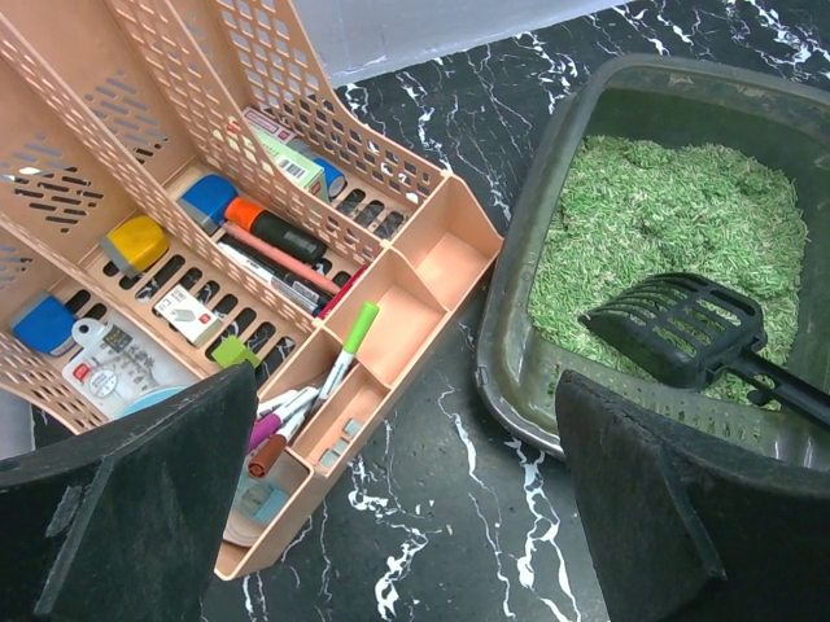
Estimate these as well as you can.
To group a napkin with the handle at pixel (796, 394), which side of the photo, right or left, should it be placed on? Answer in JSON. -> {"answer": "right"}
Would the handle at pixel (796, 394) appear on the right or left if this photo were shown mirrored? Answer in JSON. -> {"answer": "left"}
